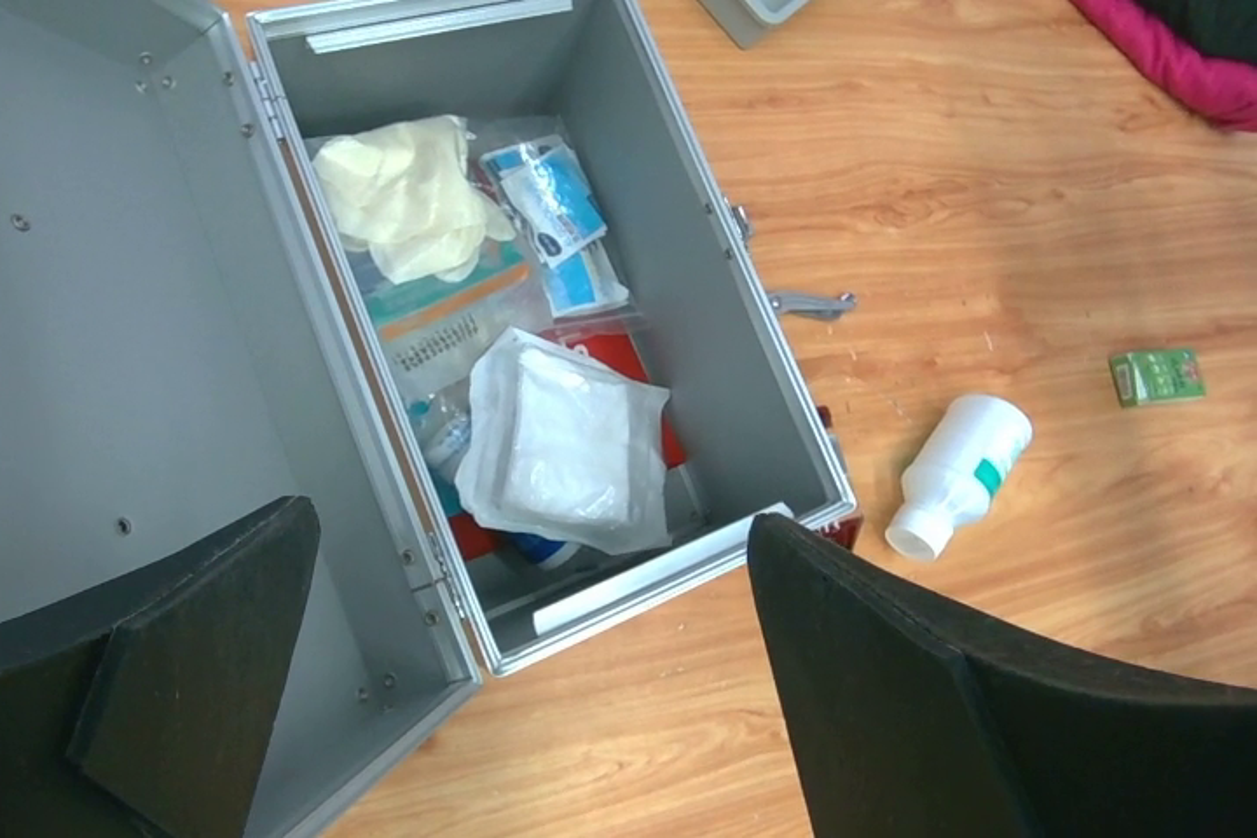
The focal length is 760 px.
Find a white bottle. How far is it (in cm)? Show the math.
Pixel: (957, 470)
Endpoints: (903, 554), (1007, 402)
Span in pixels = √((1007 − 903)² + (554 − 402)²) = 184 px
Physical span ≈ 10.6 cm
Distance from the camera = focal length × physical span ÷ span in pixels = 760 × 10.6 ÷ 184 = 43.8 cm
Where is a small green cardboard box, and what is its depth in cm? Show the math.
Pixel: (1158, 376)
Endpoints: (1115, 381), (1198, 371)
Span in pixels = √((1198 − 1115)² + (381 − 371)²) = 84 px
Physical span ≈ 5.8 cm
Distance from the camera = focal length × physical span ÷ span in pixels = 760 × 5.8 ÷ 84 = 52.5 cm
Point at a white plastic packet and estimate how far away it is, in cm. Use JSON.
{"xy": [563, 470], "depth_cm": 32.7}
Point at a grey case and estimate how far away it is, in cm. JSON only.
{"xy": [84, 370], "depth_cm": 19.9}
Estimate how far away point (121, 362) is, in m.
0.213
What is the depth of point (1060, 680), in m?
0.066
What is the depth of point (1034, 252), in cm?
50.8
